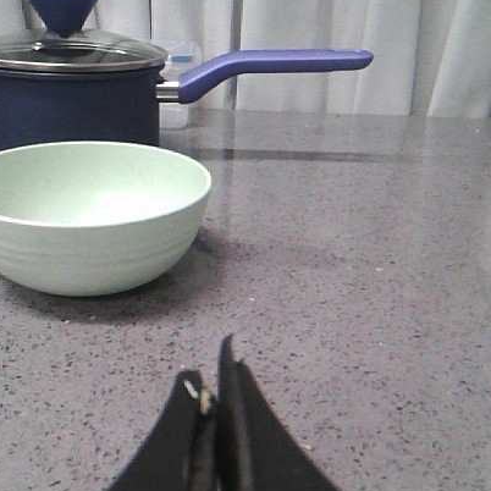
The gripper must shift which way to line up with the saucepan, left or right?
Left
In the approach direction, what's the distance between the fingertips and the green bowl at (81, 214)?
26.6 cm
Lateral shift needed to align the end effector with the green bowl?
Left 8.3 cm
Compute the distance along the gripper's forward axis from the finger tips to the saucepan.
34.7 cm
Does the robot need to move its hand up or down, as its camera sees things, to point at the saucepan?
Up
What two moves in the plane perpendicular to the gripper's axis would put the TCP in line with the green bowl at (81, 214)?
Left 8.3 cm / down 4.2 cm
